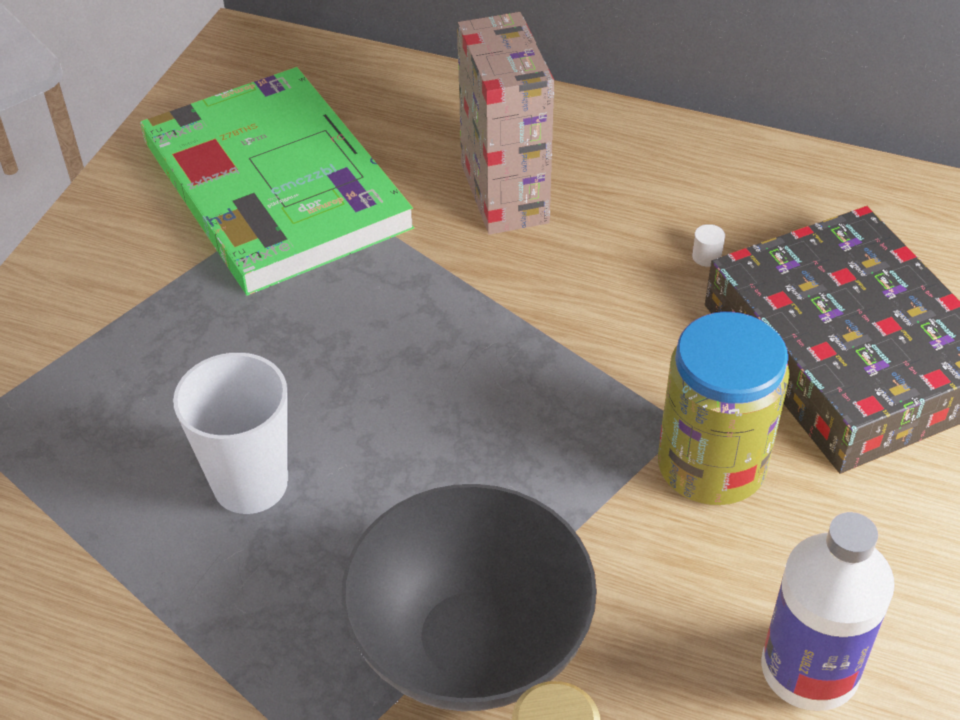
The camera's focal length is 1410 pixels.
Estimate depth: the cap at column 708, row 244. Round it.
=> 126 centimetres.
Estimate depth: the box at column 852, row 333. Round it.
=> 115 centimetres.
Estimate depth: the jar at column 722, row 407. Round it.
=> 101 centimetres.
Estimate depth: point column 885, row 435. Round it.
=> 111 centimetres.
